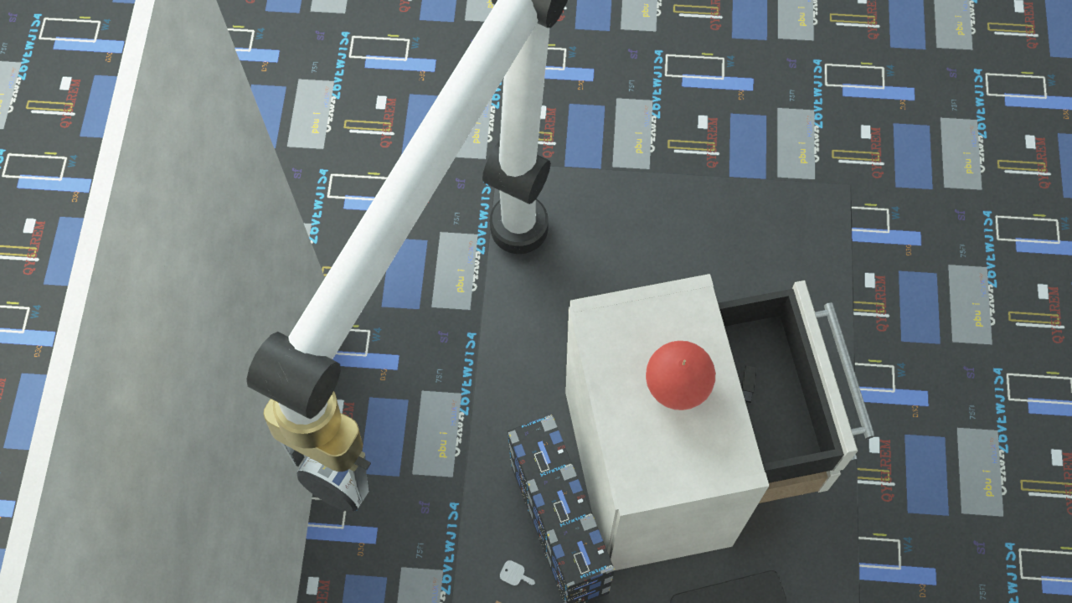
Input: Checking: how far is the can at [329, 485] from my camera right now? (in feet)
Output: 5.0ft
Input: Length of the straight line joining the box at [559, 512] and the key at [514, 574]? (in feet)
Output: 0.6ft
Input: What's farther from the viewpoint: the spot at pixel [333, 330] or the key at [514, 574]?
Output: the key at [514, 574]
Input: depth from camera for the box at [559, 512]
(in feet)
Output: 5.0ft
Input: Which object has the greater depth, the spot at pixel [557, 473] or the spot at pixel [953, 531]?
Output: the spot at pixel [953, 531]
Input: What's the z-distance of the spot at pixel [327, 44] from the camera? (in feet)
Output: 9.1ft
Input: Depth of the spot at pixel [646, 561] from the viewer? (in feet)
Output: 5.4ft
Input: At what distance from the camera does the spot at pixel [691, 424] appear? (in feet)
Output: 4.7ft
